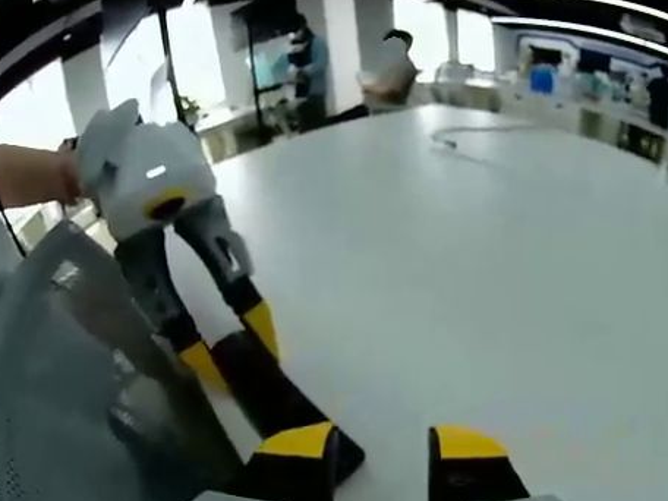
Q: Distance from camera: which is greater, pixel (416,368) or pixel (542,120)? Reply in plain English.
A: Probably pixel (542,120).
Q: Guess how far pixel (627,412) is from the lens. I need it in millimetres. Reply in plain English.
A: Its depth is about 123 mm.
Q: Would you say pixel (356,210) sits under 600 mm away from the camera?
A: Yes
Q: Please determine whether pixel (437,201) is closer to the camera than pixel (277,128).
A: Yes
Q: Would you say pixel (139,333) sits under 480 mm away from the camera?
A: Yes
Q: Estimate, in the real 3D scene, the distance from pixel (542,120) to pixel (627,412). I need it in millimetres. Reply in plain English.
A: Around 2586 mm, point to point.
